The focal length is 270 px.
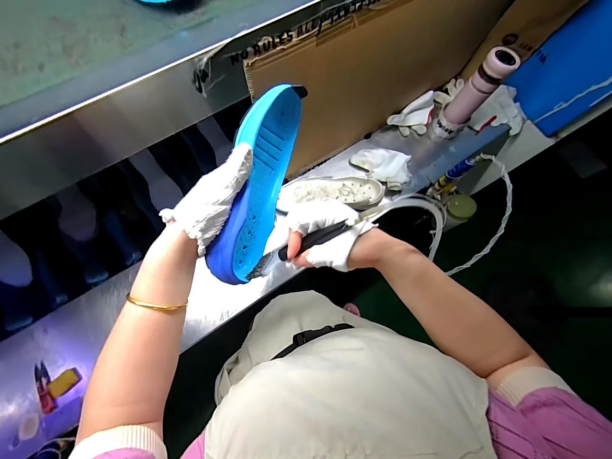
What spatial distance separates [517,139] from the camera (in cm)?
91.9

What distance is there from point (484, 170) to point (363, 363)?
1.149 metres

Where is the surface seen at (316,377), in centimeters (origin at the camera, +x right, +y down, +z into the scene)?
(0.9, 13.1, 23.7)

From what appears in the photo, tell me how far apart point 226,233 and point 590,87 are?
1.009m

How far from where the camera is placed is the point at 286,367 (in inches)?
10.09

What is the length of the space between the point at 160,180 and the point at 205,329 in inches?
16.25

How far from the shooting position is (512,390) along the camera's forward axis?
0.867 ft

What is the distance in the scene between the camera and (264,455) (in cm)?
19.5

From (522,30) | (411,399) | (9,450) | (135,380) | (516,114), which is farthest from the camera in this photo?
(516,114)

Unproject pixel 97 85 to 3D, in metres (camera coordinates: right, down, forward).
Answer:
(-0.225, -0.156, 0.290)

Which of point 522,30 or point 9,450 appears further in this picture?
point 522,30

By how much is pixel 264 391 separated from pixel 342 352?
0.082 metres

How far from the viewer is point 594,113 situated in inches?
29.08

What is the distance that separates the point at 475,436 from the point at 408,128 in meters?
0.793

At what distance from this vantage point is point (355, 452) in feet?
0.614

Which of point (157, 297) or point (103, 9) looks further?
point (103, 9)

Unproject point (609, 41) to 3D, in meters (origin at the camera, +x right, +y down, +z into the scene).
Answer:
(0.779, -0.481, 0.691)

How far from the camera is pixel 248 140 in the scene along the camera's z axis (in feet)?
0.977

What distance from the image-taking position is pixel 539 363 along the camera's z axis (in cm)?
29.5

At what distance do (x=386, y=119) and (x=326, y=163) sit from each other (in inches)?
8.48

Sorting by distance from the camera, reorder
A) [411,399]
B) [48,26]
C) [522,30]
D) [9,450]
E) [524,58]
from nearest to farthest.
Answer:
[411,399] → [48,26] → [9,450] → [522,30] → [524,58]

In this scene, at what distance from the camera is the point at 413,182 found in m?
0.769

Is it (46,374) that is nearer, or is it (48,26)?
(48,26)
